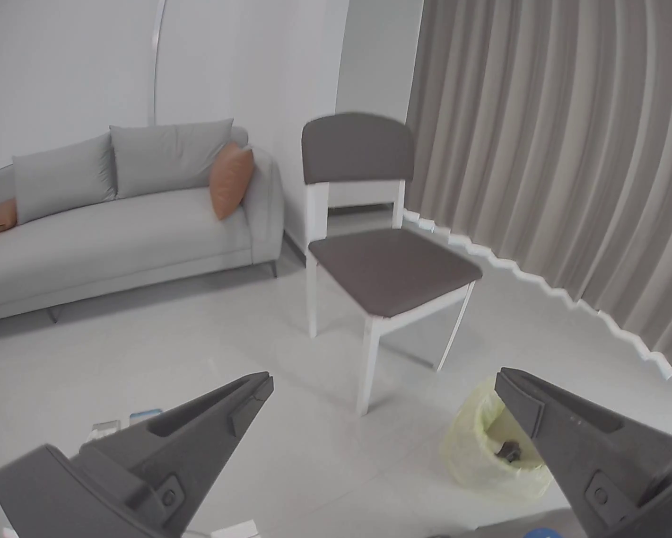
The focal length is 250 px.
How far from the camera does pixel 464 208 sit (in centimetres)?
172.7

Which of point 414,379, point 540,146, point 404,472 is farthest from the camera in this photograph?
point 540,146

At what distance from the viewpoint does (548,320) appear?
3.191 feet

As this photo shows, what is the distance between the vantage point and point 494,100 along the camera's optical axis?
4.215 ft

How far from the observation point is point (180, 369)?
0.85 metres

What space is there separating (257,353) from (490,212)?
5.479 ft

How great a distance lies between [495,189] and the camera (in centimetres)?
141.8

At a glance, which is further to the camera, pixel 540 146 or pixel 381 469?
pixel 540 146

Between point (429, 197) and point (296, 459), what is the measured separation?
79.19 inches

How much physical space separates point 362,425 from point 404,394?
17.4 centimetres

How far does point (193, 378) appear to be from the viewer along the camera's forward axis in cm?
82.3

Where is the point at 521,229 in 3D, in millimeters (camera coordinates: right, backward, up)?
(1219, -1328, 254)

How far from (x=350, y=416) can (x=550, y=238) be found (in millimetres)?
1456

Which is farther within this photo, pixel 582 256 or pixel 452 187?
pixel 452 187

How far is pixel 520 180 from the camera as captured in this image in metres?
1.24

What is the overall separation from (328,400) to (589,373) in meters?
1.04

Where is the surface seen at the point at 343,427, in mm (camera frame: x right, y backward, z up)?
(9, -665, -469)

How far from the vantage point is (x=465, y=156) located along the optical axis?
1.65 metres

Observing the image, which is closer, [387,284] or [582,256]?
[387,284]

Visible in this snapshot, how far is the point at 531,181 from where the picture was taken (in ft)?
3.88

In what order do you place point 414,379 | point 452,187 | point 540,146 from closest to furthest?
point 414,379 → point 540,146 → point 452,187

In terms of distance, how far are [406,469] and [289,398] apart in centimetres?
41.7

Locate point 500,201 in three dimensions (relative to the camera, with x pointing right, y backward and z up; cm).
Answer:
(114.5, -145.2, 47.0)
